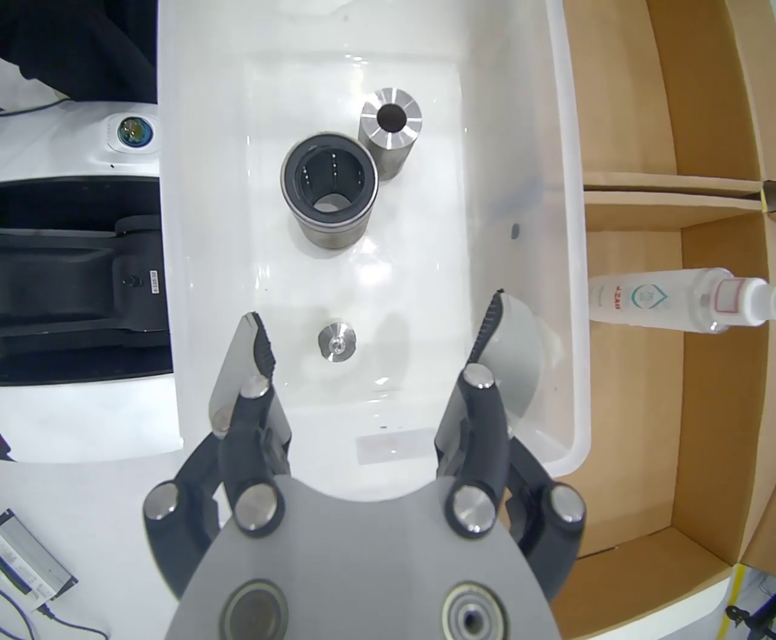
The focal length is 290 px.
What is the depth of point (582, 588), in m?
0.228
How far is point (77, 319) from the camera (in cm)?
46.4
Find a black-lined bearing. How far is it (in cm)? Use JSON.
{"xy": [328, 190], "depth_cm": 21.1}
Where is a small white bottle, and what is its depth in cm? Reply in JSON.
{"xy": [672, 299], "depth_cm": 16.6}
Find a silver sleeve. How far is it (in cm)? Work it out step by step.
Location: (389, 129)
Endpoints: (359, 118), (412, 145)
Size in the image = sqrt((412 - 359)^2 + (145 - 118)^2) = 59 px
Physical size: about 3.5 cm
Distance from the camera = focal length * physical size / size in the image = 290 * 3.5 / 59 = 17.2 cm
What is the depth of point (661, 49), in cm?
23.8
